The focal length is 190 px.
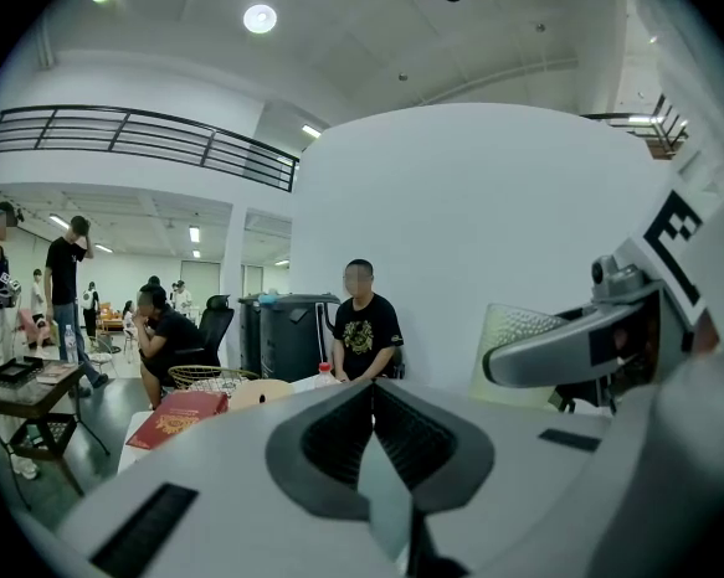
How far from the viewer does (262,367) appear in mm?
1488

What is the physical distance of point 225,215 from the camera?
115.36 inches

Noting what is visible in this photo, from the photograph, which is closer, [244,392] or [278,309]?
[244,392]

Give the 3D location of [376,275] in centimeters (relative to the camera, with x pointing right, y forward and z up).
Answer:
(13.2, 164.4, 11.6)

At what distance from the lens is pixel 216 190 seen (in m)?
2.115

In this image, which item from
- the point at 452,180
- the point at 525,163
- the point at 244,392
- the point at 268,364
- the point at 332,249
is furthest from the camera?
the point at 332,249

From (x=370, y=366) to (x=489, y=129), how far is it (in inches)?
74.90

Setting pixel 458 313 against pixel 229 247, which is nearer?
pixel 458 313

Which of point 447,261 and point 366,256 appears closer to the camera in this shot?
point 447,261

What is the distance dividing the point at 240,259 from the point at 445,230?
265.3 centimetres

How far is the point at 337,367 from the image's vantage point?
117.7 centimetres

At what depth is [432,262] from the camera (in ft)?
4.252

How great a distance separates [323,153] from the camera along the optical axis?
2.431 metres

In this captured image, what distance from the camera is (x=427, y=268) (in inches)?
52.04

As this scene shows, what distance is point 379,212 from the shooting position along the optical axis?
1653 mm

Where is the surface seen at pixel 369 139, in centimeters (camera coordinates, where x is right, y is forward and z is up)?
(7.3, 178.5, 171.5)

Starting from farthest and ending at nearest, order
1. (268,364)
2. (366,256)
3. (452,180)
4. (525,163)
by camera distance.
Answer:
(366,256), (268,364), (452,180), (525,163)

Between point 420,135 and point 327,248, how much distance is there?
154.3 centimetres

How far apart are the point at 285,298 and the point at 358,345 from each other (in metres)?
0.654

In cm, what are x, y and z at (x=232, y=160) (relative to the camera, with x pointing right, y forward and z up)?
(-212.7, 233.4, 208.2)

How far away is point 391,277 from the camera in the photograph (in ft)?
5.036

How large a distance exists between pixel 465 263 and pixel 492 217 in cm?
35.8

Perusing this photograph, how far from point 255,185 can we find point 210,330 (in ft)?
7.562
